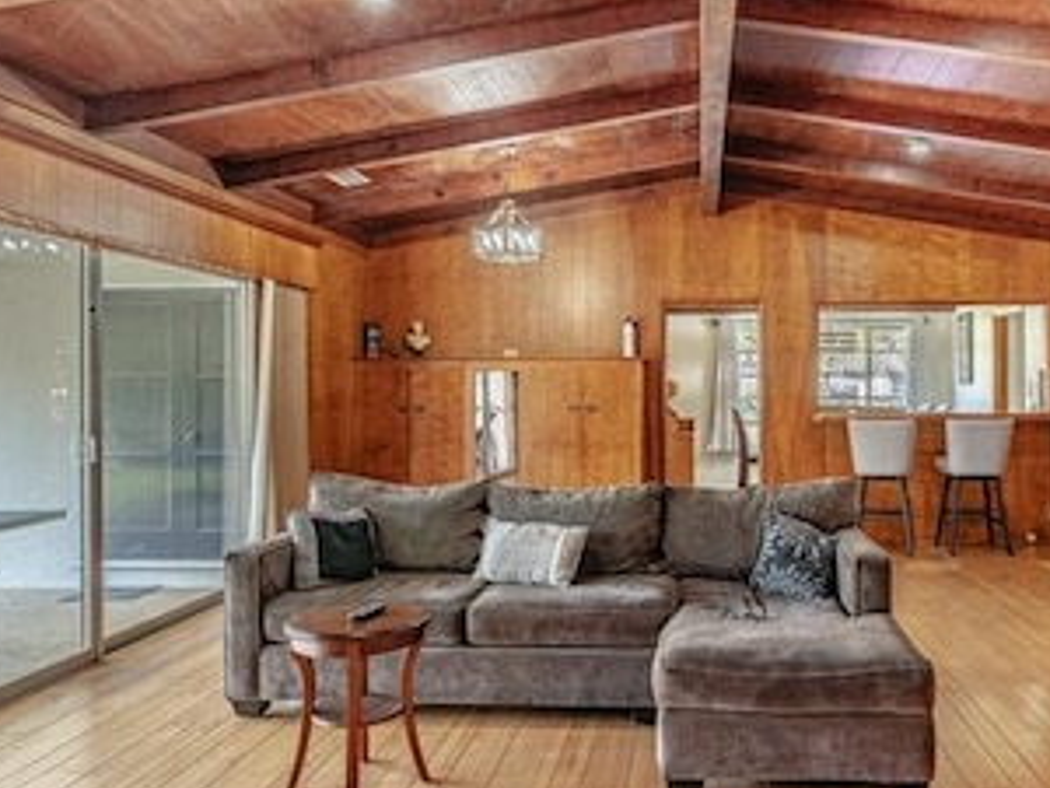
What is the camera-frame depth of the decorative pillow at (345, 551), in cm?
435.9
